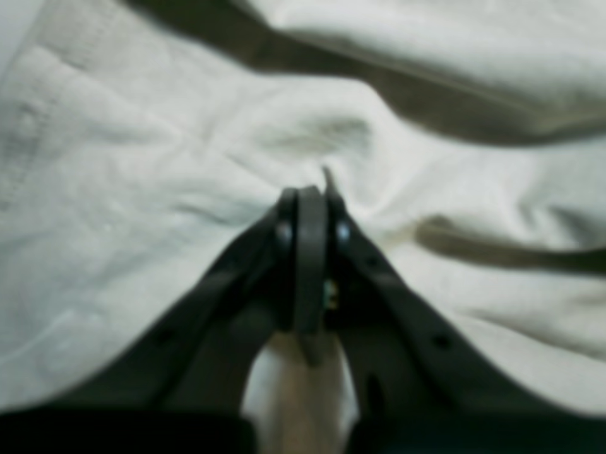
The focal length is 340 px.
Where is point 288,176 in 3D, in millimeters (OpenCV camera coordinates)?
(-5, -19, 129)

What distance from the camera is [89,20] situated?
0.113 meters

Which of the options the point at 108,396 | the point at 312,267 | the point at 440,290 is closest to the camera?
the point at 108,396

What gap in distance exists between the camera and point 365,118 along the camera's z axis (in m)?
0.123

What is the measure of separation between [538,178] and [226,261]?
0.118m

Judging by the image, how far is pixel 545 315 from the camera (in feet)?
0.433

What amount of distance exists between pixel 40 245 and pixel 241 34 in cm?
10.6

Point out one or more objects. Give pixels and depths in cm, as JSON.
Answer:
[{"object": "t-shirt", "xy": [113, 190], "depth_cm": 12.3}]

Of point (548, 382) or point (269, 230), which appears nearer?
point (269, 230)

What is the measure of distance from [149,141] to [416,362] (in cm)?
11.3

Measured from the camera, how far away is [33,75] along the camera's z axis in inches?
4.47

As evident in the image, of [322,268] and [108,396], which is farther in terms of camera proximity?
[322,268]

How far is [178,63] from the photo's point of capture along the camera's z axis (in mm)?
122

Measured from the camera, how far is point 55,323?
129 millimetres

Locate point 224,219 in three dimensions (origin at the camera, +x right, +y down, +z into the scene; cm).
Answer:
(-2.9, -0.3, 12.7)

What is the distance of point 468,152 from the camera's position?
0.130m

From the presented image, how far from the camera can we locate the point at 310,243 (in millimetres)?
95

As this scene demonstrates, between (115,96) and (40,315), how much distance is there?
0.286ft
